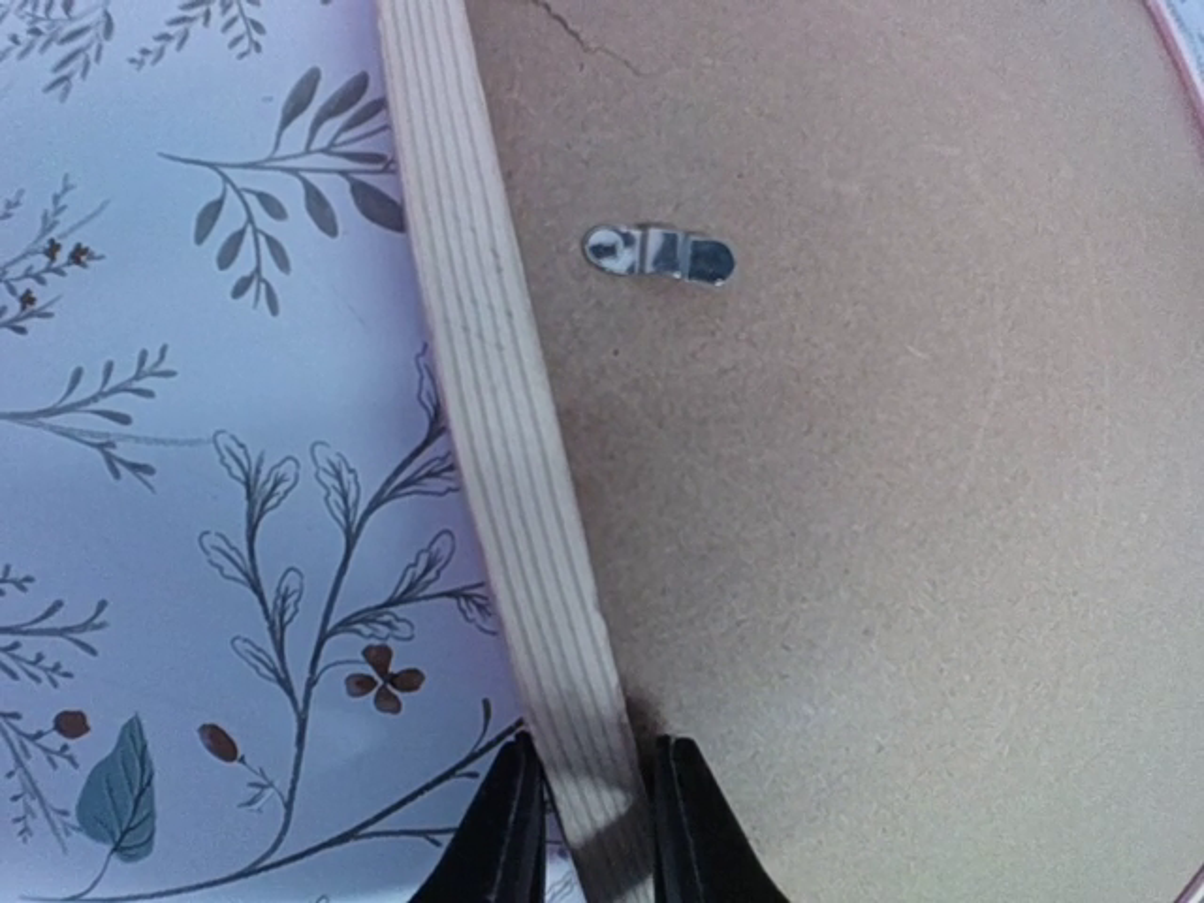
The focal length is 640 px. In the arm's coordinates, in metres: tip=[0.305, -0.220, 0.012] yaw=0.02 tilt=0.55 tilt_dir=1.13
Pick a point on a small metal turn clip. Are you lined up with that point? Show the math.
Small metal turn clip: at (616, 249)
Spot straight below the gripper: (598, 767)
Gap right in the image ≈ 0.004 m
Gap up in the image ≈ 0.083 m
Image right, in the arm's axes = (cos(yaw), sin(yaw)) = (cos(0.02), sin(0.02)) = (1.000, 0.020)
Image up, in the arm's axes = (-sin(yaw), cos(yaw)) = (-0.020, 1.000)
Move = gap right · image right + gap up · image up = 0.004 · (1.000, 0.020) + 0.083 · (-0.020, 1.000) = (0.002, 0.083) m
Goal = tip + move = (0.305, -0.220) + (0.002, 0.083) = (0.307, -0.137) m
Distance to move = √(0.002² + 0.083²) = 0.083 m
Lined up (within 0.02 m)? 0.083 ≥ 0.02, so no
